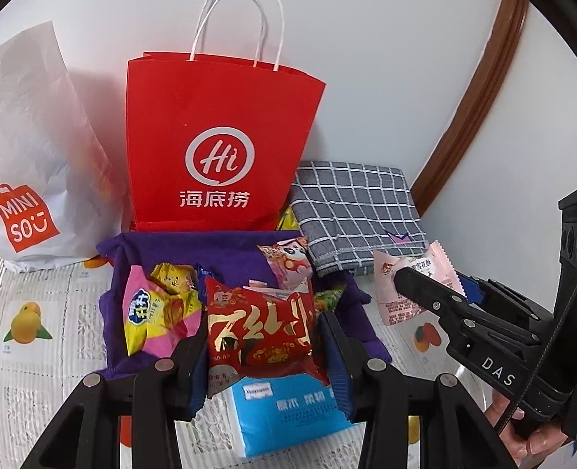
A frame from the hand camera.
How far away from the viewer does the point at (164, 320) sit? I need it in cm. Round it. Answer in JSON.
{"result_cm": 22}
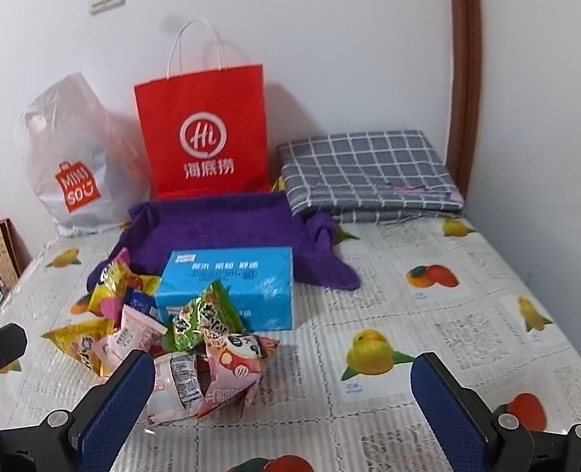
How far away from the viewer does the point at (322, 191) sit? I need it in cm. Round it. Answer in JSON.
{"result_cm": 53}
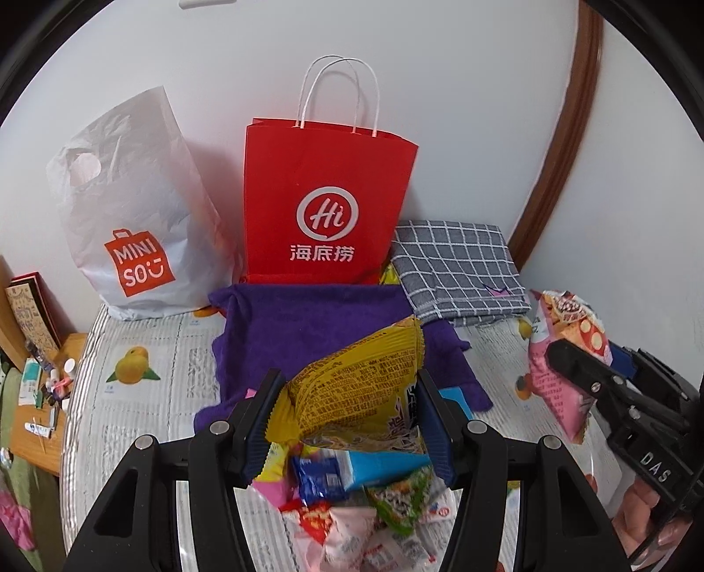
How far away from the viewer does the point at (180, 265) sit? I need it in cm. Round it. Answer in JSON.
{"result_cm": 30}
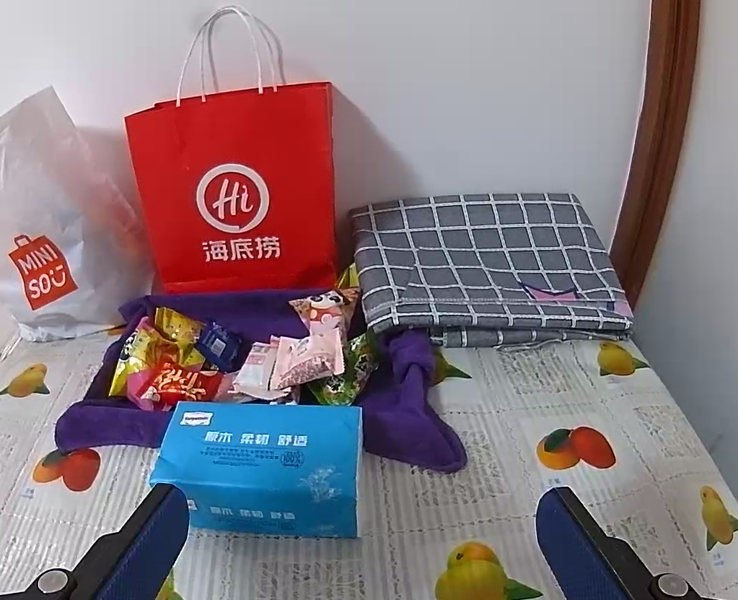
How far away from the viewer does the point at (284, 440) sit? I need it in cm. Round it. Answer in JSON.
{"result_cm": 30}
